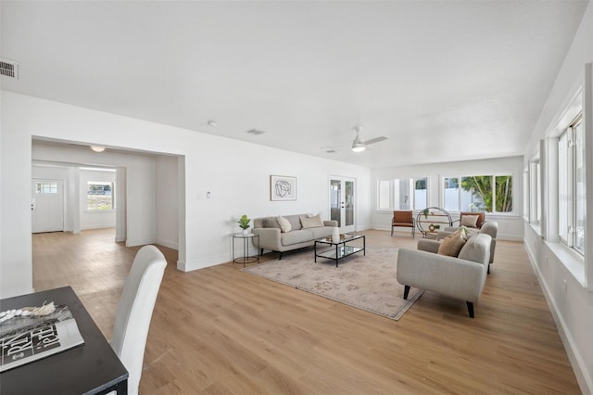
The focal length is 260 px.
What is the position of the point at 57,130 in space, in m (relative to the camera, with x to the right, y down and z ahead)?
(-2.95, -0.83, 3.18)

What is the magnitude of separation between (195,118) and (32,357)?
350cm

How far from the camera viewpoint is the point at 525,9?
63.6 inches

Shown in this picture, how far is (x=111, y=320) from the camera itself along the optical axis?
2719 millimetres

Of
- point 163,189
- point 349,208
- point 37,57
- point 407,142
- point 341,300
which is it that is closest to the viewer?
point 37,57

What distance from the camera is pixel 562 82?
2295 mm

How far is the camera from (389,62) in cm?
223

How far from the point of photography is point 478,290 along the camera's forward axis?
263cm

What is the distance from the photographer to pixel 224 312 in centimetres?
290

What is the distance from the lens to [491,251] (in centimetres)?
423

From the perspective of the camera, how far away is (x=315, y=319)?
2.72 meters

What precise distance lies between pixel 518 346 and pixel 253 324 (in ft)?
7.84

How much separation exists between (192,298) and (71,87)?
2749mm

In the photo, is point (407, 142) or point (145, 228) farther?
point (145, 228)

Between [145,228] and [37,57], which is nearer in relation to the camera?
[37,57]

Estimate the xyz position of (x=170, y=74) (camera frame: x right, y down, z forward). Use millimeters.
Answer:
(-1219, -1184, 2477)

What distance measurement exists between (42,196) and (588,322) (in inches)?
510

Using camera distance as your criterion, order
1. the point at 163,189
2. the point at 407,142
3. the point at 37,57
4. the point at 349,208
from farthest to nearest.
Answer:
the point at 349,208 > the point at 163,189 > the point at 407,142 > the point at 37,57

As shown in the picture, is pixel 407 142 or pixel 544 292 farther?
pixel 407 142

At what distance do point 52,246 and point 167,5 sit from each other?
7815 millimetres

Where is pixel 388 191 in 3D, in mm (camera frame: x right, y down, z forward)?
(3570, -233, 9945)

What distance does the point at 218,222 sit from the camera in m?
5.00

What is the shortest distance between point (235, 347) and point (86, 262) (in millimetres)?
4555
